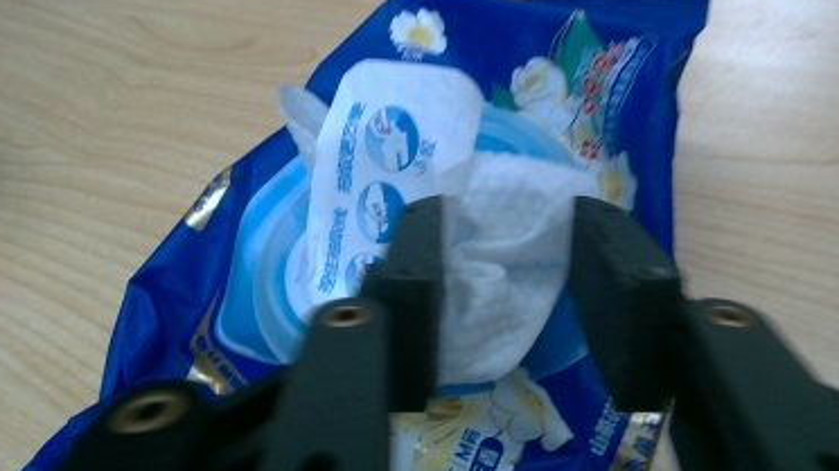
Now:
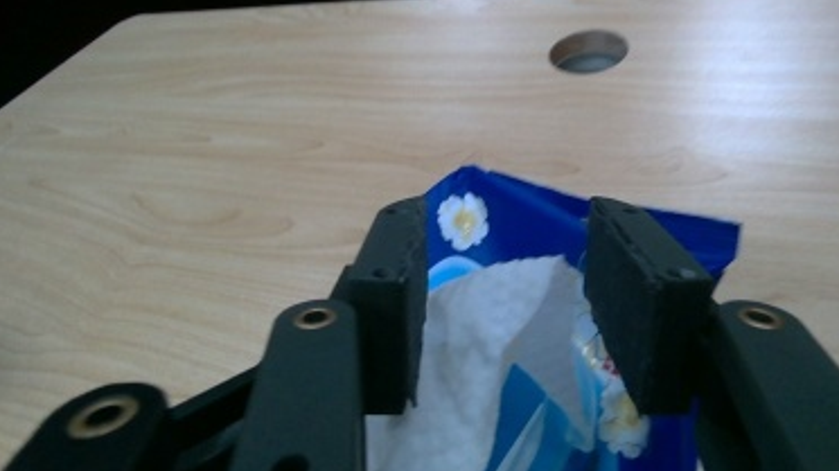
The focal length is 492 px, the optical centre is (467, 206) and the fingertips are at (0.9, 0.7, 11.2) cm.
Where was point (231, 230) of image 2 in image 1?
[246, 58]
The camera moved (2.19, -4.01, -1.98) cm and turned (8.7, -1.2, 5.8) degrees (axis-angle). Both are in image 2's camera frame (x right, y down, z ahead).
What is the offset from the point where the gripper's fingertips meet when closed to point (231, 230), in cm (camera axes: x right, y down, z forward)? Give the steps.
Same point in image 1: (246, 58)
Lens distortion: small
Without the rotation = (246, 58) rotated by (-8.7, 1.2, -5.8) degrees = (255, 159)
Parallax in y = 159 - 230 = -71 px
Pixels from centre = 159 - 206 = -47 px
Depth = (focal length * move down - pixels from centre * move ahead) / parallax = (492 * (-4.01) - (-47) * (-1.98)) / (-71) = (-1972.92 - 93.06) / (-71) = -2065.98 / (-71) = 29.1 cm
Right of the camera = (x - centre x) * depth / focal length = (231 - 467) * 29.1 / 492 = -14.0 cm
Down from the camera = (y - centre y) * depth / focal length = (230 - 206) * 29.1 / 492 = 1.4 cm
Offset = (right, down, depth) - fingertips = (-14.0, 1.4, 29.1) - (0.9, 0.7, 11.2) = (-14.9, 0.7, 17.9) cm
Is that point where the fingertips would close? no
